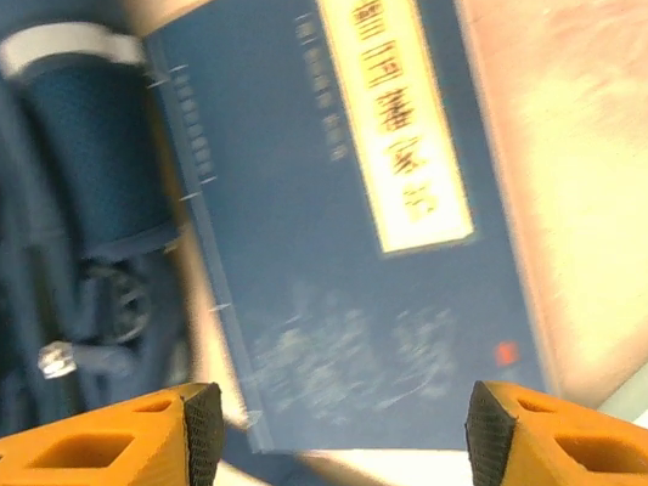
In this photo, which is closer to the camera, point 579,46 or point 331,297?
point 579,46

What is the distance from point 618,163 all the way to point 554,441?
106mm

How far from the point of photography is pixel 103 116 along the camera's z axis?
181 mm

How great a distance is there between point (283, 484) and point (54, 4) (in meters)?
0.217

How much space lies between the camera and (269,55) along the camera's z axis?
179 mm

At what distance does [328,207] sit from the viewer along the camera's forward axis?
0.584ft

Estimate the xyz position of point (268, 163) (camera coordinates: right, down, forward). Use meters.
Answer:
(-0.022, -0.031, 0.187)

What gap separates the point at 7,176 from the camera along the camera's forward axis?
0.190 m

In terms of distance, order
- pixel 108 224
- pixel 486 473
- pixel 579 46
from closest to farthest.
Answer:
pixel 486 473 < pixel 579 46 < pixel 108 224

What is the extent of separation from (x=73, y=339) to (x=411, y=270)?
0.461 feet

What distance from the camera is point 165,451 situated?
69 millimetres

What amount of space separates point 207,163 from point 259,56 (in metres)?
0.050

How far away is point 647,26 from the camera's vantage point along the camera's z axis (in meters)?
0.131

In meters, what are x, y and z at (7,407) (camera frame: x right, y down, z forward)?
(-0.134, 0.070, 0.208)

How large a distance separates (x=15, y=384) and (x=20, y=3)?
5.95 inches

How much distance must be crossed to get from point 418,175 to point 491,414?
0.095m

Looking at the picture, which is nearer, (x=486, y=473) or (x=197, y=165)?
(x=486, y=473)

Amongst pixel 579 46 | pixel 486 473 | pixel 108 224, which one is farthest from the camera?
pixel 108 224

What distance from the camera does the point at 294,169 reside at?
0.597ft

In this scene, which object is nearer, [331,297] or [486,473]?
[486,473]

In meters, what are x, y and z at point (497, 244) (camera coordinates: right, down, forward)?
(0.057, 0.001, 0.152)

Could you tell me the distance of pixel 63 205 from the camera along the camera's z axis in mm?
188

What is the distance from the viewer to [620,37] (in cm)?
13.4
